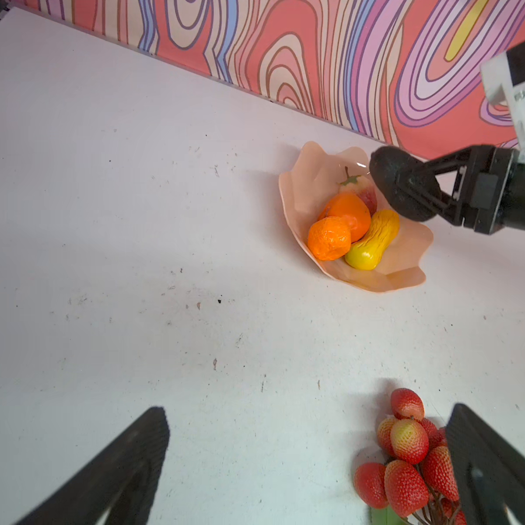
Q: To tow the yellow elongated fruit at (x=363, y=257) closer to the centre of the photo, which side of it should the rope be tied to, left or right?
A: Left
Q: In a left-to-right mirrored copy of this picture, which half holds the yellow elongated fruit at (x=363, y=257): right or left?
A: Left
